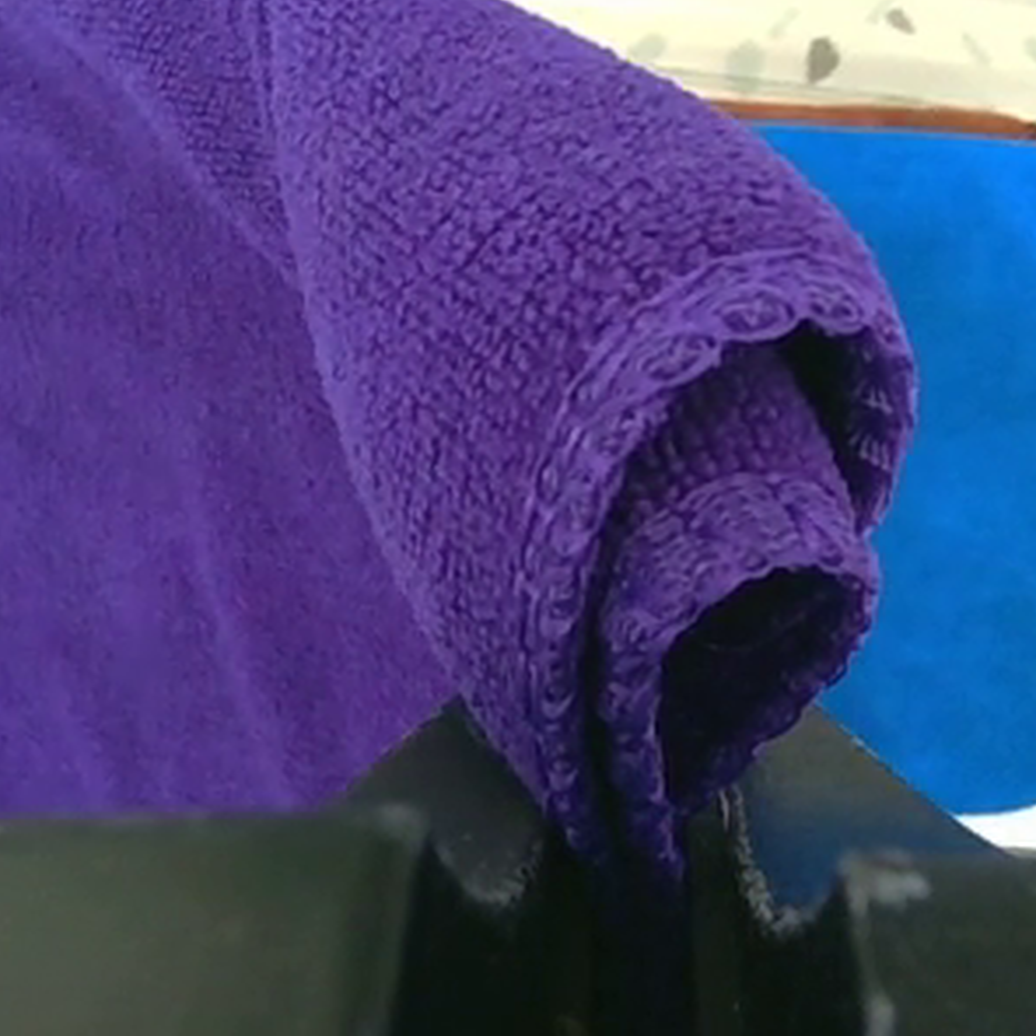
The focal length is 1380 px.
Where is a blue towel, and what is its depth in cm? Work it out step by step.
Pixel: (1002, 239)
Edges: (944, 137), (1013, 805)
Apparent size = sqrt((1013 - 944)^2 + (805 - 137)^2) = 672 px
Actual size ≈ 14.9 cm
Distance = focal length * actual size / apparent size = 1380 * 14.9 / 672 = 30.6 cm
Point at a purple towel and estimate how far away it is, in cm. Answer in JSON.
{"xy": [103, 365], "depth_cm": 19.8}
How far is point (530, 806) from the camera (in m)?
0.080
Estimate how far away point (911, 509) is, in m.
0.305
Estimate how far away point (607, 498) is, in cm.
8.2
